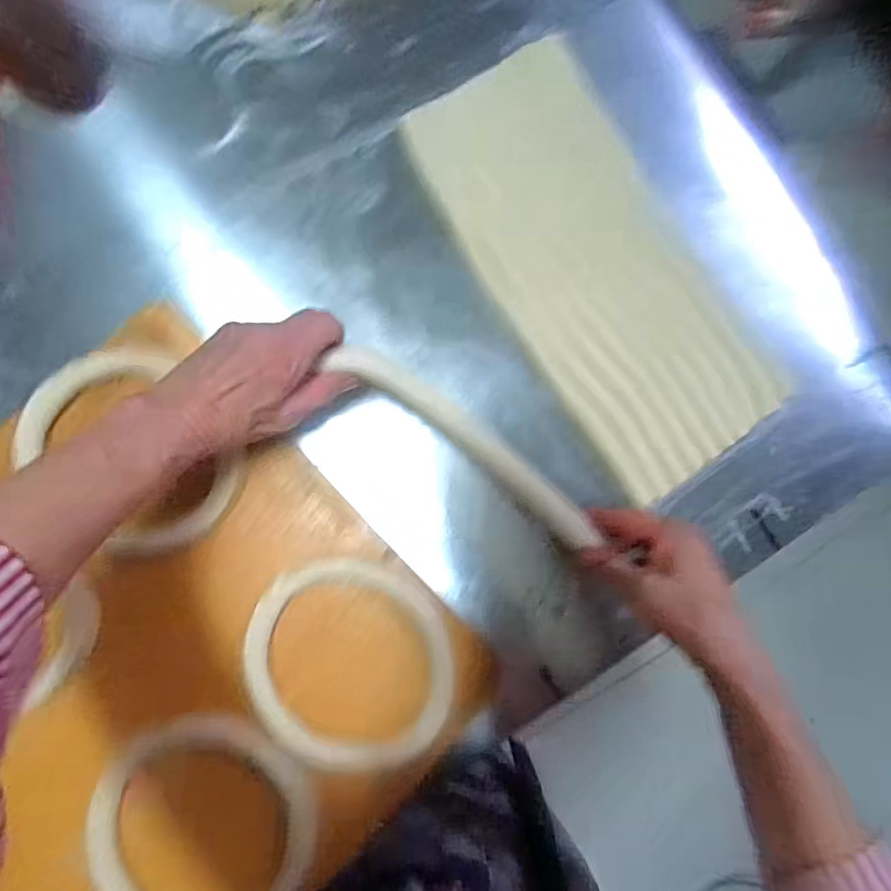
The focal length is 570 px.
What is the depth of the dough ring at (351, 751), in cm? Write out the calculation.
Edges: (348, 558), (348, 774)
Actual size ≈ 16.9 cm
Size in pixels = 774 - 558 = 216 px
Distance from the camera = focal length × actual size / size in pixels = 570 × 16.9 / 216 = 44.6 cm
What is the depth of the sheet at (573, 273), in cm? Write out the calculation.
Edges: (463, 85), (713, 460)
Actual size ≈ 39.0 cm
Size in pixels = √((713 - 463)² + (460 - 85)²) = 451 px
Distance from the camera = focal length × actual size / size in pixels = 570 × 39.0 / 451 = 49.3 cm
